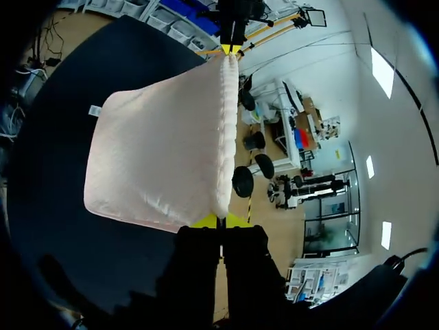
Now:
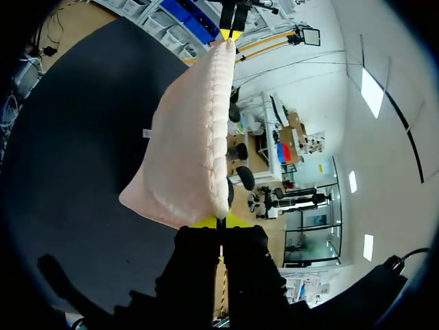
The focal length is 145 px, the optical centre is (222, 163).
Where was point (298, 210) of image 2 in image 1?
[317, 197]
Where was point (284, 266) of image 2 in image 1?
[303, 257]
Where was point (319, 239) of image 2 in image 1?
[337, 228]
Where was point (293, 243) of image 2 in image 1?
[312, 233]
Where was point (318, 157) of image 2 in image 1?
[335, 142]
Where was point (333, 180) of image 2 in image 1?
[350, 166]
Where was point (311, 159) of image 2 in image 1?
[328, 145]
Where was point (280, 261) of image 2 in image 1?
[300, 252]
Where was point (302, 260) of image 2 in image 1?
[321, 250]
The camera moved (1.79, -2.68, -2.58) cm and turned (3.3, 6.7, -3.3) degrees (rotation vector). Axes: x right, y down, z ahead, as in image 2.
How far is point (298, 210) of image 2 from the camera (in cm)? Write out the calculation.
In image 1: (317, 197)
Lens distortion: too large to triangulate
Depth ≈ 234.5 cm
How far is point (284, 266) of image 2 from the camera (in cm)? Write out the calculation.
In image 1: (303, 257)
Lens distortion: too large to triangulate
Depth ≈ 326.9 cm
